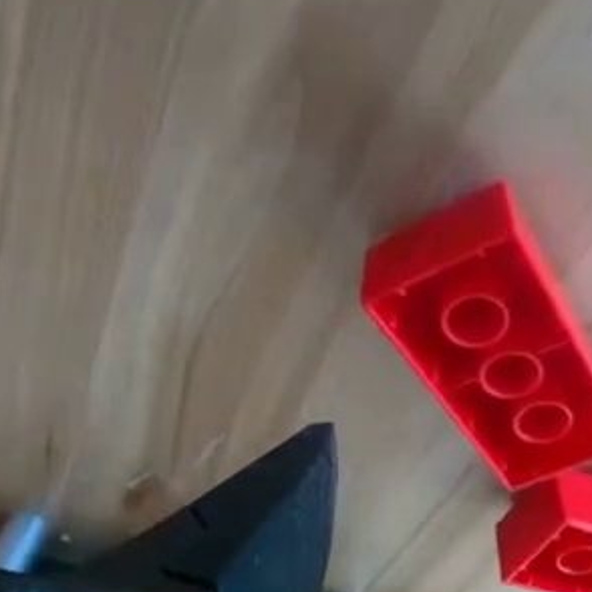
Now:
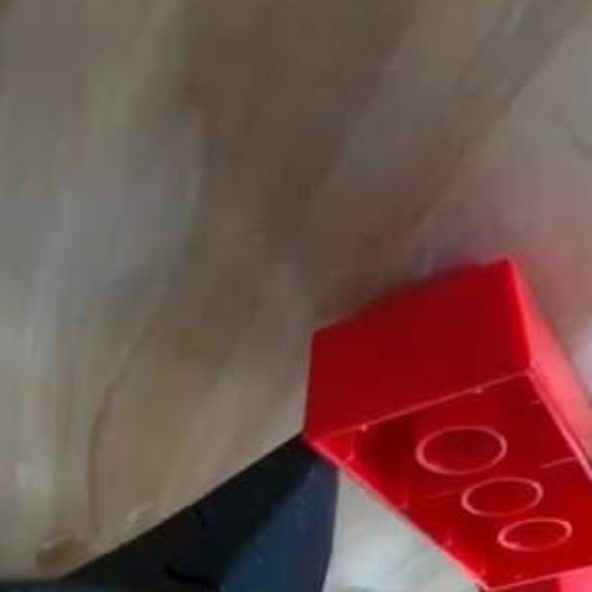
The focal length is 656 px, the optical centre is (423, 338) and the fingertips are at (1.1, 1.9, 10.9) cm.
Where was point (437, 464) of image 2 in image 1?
[458, 335]
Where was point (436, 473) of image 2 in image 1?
[458, 345]
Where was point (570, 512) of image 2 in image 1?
[569, 398]
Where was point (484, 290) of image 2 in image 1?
[486, 202]
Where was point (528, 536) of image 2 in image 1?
[537, 425]
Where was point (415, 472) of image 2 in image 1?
[442, 345]
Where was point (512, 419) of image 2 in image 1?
[512, 290]
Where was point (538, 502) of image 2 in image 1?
[541, 382]
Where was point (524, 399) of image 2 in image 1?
[520, 270]
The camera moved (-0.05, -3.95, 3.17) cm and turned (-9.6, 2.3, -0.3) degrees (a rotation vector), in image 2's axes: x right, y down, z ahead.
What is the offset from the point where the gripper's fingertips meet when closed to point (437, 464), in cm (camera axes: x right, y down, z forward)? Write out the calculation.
Same point in image 1: (458, 335)
Lens distortion: small
Corrected for the turn = (458, 335) rotated by (9.6, -2.3, 0.3) degrees = (432, 224)
Disparity in y = 224 - 464 = -240 px
Pixels from centre = 224 - 338 = -114 px
Depth = (focal length · move down - pixels from centre · move ahead) / disparity = (656 · (-3.95) - (-114) · 3.17) / (-240) = (-2591.2 - (-361.38)) / (-240) = -2229.82 / (-240) = 9.3 cm
Right of the camera = (x - centre x) · depth / focal length = (437 - 423) · 9.3 / 656 = 0.2 cm
Down from the camera = (y - centre y) · depth / focal length = (464 - 338) · 9.3 / 656 = 1.8 cm
From the fingertips = (right, down, depth) - fingertips = (0.2, 1.8, 9.3) - (1.1, 1.9, 10.9) = (-0.9, -0.1, -1.6) cm
Is that point where the fingertips would close? yes
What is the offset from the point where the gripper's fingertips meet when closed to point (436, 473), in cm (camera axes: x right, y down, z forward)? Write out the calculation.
Same point in image 1: (458, 345)
Lens distortion: small
Corrected for the turn = (458, 345) rotated by (9.6, -2.3, 0.3) degrees = (432, 234)
Disparity in y = 234 - 473 = -239 px
Pixels from centre = 234 - 338 = -104 px
Depth = (focal length · move down - pixels from centre · move ahead) / disparity = (656 · (-3.95) - (-104) · 3.17) / (-239) = (-2591.2 - (-329.68)) / (-239) = -2261.52 / (-239) = 9.5 cm
Right of the camera = (x - centre x) · depth / focal length = (436 - 423) · 9.5 / 656 = 0.2 cm
Down from the camera = (y - centre y) · depth / focal length = (473 - 338) · 9.5 / 656 = 2.0 cm
From the fingertips = (right, down, depth) - fingertips = (0.2, 2.0, 9.5) - (1.1, 1.9, 10.9) = (-0.9, 0.1, -1.4) cm
Is that point where the fingertips would close? yes
